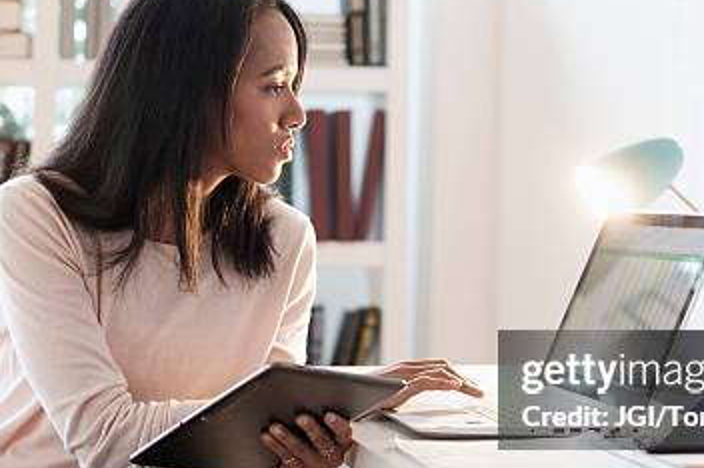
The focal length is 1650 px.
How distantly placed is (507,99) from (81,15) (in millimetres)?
910

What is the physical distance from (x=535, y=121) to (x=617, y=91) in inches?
17.8

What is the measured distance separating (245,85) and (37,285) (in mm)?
381

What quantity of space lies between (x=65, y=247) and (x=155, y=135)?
0.62ft

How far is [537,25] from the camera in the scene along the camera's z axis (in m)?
3.35

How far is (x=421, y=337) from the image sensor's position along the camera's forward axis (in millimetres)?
3692

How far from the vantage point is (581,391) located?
2.08 m

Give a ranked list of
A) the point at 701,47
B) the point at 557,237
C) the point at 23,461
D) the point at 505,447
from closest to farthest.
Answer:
the point at 505,447, the point at 23,461, the point at 701,47, the point at 557,237

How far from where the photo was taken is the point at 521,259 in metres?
3.41

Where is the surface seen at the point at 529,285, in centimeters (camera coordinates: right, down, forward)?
(36, 10, 334)

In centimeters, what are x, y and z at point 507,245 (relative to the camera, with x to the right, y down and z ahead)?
(33, 2, 351)

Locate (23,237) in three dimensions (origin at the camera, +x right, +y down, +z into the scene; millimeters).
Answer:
(-398, 4, 2001)

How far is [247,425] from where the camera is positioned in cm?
174

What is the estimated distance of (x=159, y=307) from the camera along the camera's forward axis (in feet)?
6.84

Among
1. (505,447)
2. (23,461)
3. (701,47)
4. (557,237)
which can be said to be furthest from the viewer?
(557,237)

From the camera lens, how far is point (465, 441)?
176 centimetres

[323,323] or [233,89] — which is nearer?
[233,89]

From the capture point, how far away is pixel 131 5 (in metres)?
2.14

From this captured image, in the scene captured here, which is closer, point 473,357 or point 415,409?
point 415,409

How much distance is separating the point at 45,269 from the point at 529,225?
1560mm

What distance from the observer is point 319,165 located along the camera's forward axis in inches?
137

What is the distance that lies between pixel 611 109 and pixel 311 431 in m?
1.31

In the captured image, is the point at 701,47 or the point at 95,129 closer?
the point at 95,129
